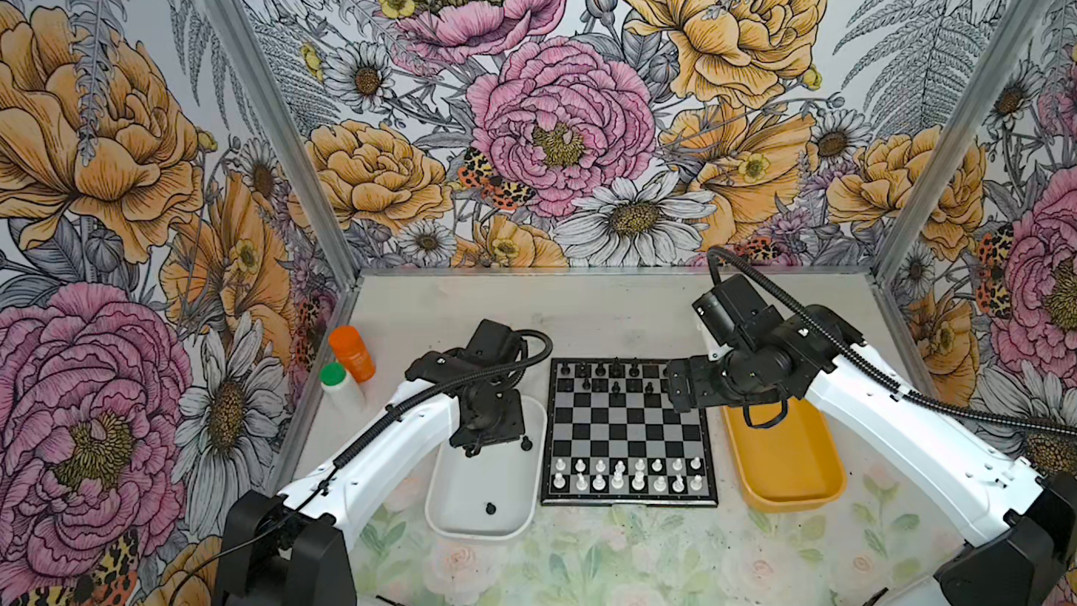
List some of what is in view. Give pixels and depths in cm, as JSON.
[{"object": "black white chess board", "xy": [616, 431], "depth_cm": 97.0}, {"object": "orange bottle", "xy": [350, 349], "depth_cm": 100.2}]
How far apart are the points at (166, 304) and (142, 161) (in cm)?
18.3
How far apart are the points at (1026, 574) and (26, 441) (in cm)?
89.5
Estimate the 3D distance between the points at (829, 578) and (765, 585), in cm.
9.8
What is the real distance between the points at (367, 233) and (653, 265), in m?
0.632
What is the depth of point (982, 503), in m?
0.433
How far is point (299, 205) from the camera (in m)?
1.092
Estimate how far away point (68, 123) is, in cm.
60.8
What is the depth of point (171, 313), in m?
0.755
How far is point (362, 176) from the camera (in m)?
1.101
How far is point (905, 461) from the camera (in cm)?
48.2
